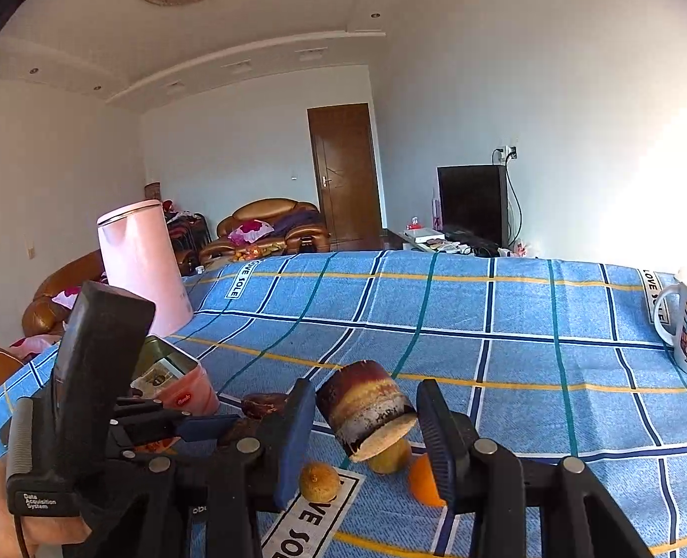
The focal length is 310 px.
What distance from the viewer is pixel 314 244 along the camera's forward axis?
3418mm

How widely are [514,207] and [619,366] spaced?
58.76 inches

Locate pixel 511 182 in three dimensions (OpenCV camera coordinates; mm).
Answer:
(913, -559, 1455)

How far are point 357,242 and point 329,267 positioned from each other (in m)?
4.061

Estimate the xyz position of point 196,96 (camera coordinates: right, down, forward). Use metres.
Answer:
(-2.187, -2.729, 3.552)

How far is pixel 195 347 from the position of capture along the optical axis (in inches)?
14.61

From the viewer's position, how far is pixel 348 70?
376.2 cm

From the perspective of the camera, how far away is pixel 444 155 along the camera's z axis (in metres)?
2.236

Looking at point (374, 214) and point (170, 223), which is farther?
point (374, 214)

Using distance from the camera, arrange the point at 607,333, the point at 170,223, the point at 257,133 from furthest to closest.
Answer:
the point at 257,133, the point at 170,223, the point at 607,333

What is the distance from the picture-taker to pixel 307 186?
4.230 metres

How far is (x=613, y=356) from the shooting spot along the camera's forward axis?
21.3 centimetres

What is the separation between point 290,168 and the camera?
4.107m

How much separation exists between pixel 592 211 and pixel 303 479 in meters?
1.353

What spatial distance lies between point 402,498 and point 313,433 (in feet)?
0.287

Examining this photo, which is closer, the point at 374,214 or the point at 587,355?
the point at 587,355

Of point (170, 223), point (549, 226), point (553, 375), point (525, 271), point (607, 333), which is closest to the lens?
point (553, 375)

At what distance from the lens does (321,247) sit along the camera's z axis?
3.423 meters

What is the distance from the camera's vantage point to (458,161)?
2.039m

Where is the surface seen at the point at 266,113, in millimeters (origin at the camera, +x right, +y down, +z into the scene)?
(-1113, -2364, 3820)

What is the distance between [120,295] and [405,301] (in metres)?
0.317

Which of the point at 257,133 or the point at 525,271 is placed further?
the point at 257,133

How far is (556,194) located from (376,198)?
11.379 feet
